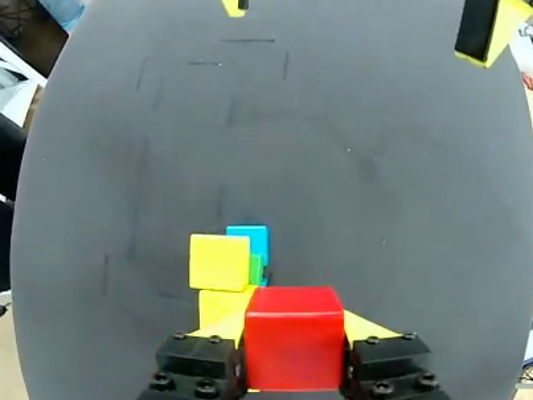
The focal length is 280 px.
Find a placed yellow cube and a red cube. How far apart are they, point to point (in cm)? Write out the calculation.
Placed yellow cube: pixel (220, 260), depth: about 14.8 cm
Red cube: pixel (294, 323), depth: about 8.3 cm
Offset in the image plane: about 4.1 cm
Depth offset = 14.8 - 8.3 = 6.5 cm
Total distance = sqrt(offset in the image plane^2 + depth offset^2) = sqrt(4.1^2 + 6.5^2) = 7.7 cm
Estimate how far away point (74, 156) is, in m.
0.24
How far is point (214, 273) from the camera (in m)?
0.15
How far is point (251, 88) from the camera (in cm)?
25.5
